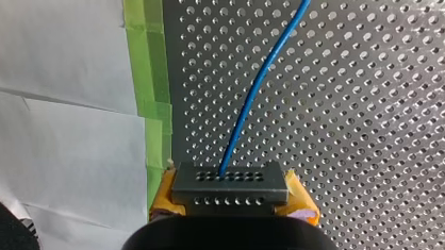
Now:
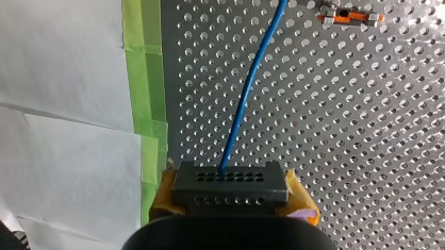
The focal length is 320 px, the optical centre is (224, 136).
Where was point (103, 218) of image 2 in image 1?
[109, 204]
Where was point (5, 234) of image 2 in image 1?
[12, 222]
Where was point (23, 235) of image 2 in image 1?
[31, 223]
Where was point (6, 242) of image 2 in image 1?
[14, 229]
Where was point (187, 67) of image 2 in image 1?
[190, 45]
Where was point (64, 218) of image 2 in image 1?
[70, 205]
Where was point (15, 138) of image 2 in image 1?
[18, 125]
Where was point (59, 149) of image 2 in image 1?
[62, 134]
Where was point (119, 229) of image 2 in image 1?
[126, 214]
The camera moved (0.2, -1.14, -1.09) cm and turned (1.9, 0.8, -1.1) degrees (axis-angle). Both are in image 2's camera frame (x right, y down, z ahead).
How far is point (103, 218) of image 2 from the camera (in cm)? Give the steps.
Same point in image 1: (109, 204)
Lens distortion: small
Corrected for the turn = (109, 204) rotated by (-1.9, -0.8, 1.1) degrees = (102, 213)
Parallax in y = 213 - 218 = -5 px, too small to triangulate
Depth by eye: about 56.0 cm
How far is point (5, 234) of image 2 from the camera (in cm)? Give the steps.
Same point in image 1: (12, 222)
Lens distortion: small
Corrected for the turn = (12, 222) rotated by (-1.9, -0.8, 1.1) degrees = (2, 230)
Parallax in y = 230 - 234 = -4 px, too small to triangulate
Depth by eye: about 63.7 cm
